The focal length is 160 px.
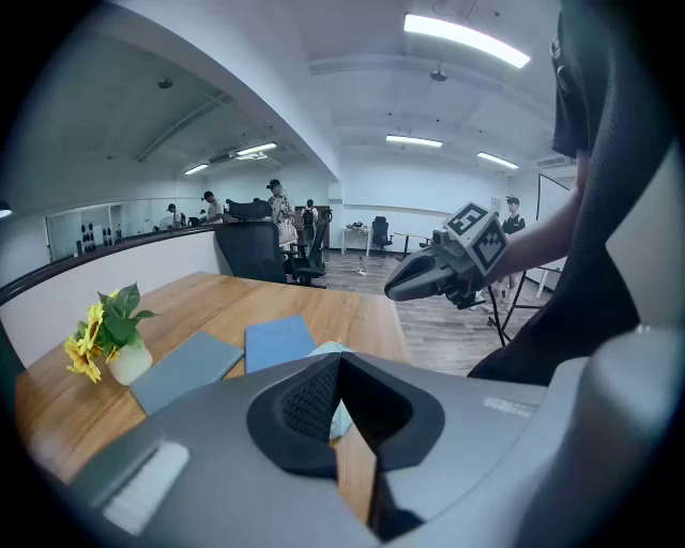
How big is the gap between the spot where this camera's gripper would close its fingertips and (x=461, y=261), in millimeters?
191

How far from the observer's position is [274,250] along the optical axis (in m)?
1.242

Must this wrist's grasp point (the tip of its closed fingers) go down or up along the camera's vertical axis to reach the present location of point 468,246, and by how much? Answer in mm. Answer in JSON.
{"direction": "up", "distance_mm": 87}

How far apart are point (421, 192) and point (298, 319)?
4743 mm

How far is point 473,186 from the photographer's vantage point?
11.238 ft

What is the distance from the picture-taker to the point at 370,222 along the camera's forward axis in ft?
14.431

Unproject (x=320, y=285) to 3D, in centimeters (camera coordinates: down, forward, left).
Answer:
(18.1, 259.0, 32.7)

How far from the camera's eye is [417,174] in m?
3.700

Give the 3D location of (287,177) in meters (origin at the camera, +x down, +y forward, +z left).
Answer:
(-2.863, 4.211, 1.570)

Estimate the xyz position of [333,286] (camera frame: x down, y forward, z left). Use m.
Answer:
(0.198, 2.589, 0.119)

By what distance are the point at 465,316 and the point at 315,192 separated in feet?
14.688

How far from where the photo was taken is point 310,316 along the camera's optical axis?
1.486 ft

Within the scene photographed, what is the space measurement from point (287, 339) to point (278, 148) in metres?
5.068

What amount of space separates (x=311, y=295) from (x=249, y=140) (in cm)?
487.8

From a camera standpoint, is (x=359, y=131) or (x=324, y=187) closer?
(x=359, y=131)

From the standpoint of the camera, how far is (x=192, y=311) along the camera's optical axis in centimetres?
40.0

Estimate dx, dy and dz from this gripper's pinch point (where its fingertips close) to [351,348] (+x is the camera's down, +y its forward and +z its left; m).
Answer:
(0.113, 0.231, -0.016)

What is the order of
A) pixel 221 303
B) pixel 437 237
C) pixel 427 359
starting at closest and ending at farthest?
pixel 437 237, pixel 221 303, pixel 427 359

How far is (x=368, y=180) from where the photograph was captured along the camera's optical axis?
3.981 m

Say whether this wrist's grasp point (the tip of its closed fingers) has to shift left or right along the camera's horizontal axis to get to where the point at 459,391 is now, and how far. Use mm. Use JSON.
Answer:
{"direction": "right", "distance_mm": 39}

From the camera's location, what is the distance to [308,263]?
1.964 m

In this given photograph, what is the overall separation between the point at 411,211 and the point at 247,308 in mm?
4673

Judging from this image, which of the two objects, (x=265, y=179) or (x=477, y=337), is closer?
(x=477, y=337)

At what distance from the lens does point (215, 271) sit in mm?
854

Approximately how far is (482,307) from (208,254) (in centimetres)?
315.0

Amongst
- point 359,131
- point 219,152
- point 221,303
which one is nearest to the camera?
point 221,303

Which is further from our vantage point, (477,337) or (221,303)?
(477,337)
